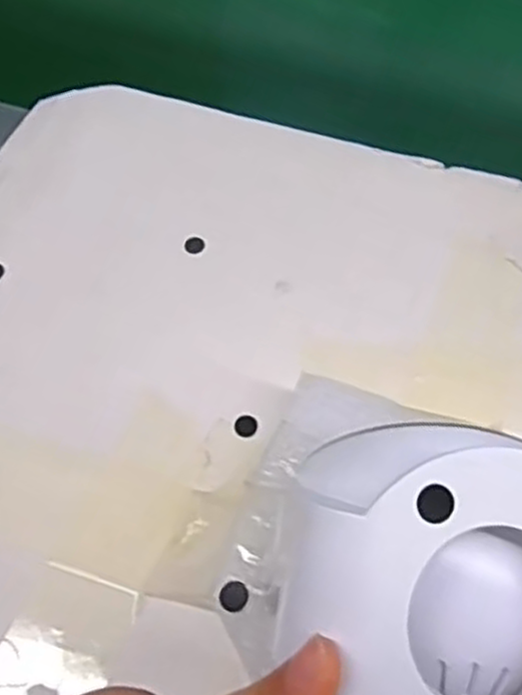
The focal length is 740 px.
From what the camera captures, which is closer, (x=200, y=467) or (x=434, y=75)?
(x=200, y=467)

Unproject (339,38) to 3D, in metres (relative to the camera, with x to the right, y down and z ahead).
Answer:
(0.135, -0.539, 1.233)

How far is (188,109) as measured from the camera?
44.3cm

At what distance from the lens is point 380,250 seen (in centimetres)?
39.4

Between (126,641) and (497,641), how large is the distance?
0.16 meters

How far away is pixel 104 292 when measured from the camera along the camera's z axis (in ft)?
1.31

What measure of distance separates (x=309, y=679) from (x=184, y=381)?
19.9 centimetres

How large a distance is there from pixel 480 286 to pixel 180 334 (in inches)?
6.20

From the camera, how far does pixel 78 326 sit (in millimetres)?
389

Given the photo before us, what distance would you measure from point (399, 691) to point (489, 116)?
121.4cm

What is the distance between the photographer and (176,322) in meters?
0.39

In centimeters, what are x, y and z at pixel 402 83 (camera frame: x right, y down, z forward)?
(24.7, -46.5, 124.0)

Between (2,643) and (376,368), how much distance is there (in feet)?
0.62

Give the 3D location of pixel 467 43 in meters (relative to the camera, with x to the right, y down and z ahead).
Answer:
(0.348, -0.516, 1.175)

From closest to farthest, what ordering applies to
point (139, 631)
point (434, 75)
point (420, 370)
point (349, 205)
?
point (139, 631) → point (420, 370) → point (349, 205) → point (434, 75)

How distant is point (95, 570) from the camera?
0.33m

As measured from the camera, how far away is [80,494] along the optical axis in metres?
0.34

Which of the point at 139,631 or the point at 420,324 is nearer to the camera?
the point at 139,631

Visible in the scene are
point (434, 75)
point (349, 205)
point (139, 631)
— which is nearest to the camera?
point (139, 631)

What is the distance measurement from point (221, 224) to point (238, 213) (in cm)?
1.1

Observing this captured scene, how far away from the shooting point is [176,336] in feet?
1.26

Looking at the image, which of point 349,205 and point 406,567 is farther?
point 349,205

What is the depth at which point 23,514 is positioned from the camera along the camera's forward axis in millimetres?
340
